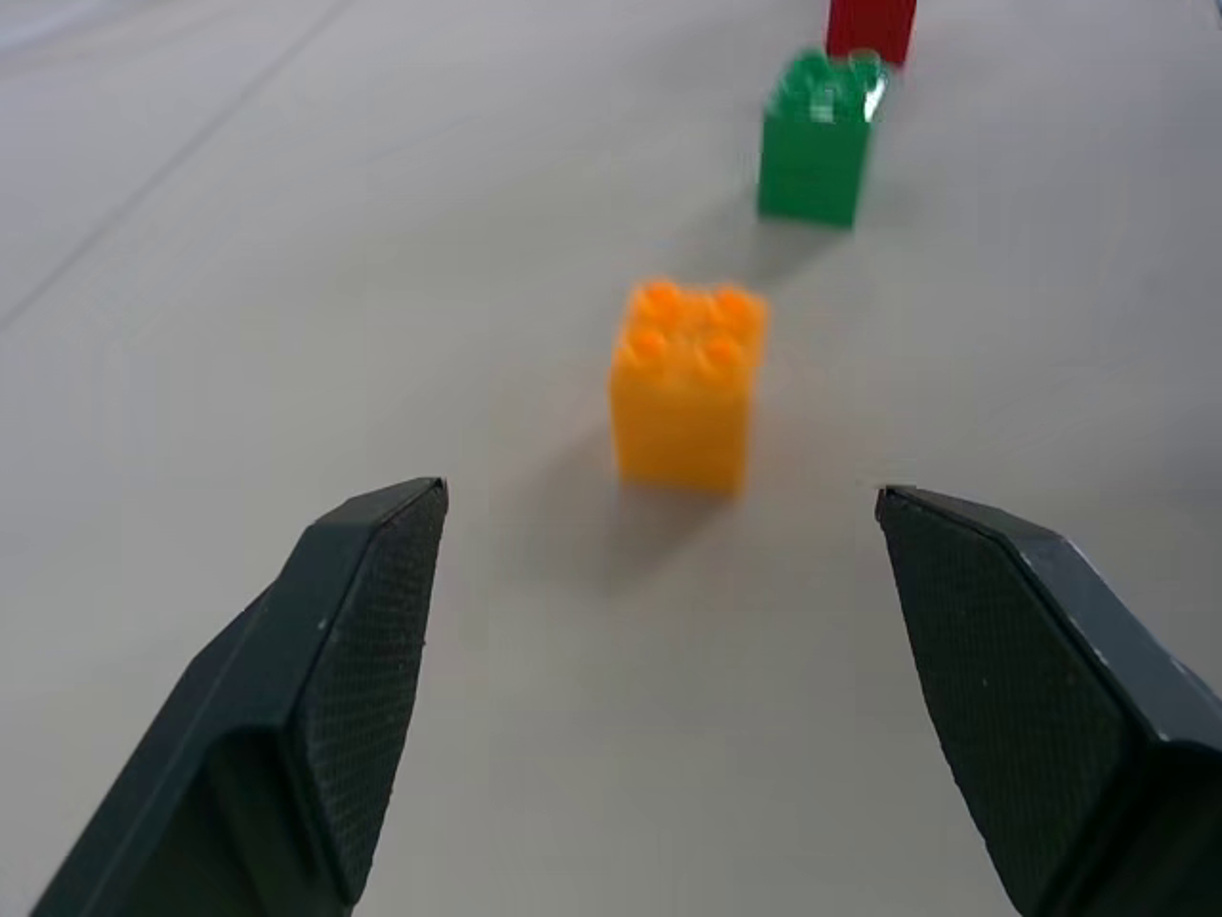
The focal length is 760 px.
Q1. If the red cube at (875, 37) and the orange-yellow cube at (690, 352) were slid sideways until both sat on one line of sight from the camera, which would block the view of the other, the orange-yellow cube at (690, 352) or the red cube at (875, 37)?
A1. the orange-yellow cube

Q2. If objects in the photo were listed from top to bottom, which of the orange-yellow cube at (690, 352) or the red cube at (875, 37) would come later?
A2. the orange-yellow cube

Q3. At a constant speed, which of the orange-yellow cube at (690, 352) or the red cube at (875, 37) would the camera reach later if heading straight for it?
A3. the red cube

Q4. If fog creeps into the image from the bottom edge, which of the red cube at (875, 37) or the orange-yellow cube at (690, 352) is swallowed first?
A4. the orange-yellow cube

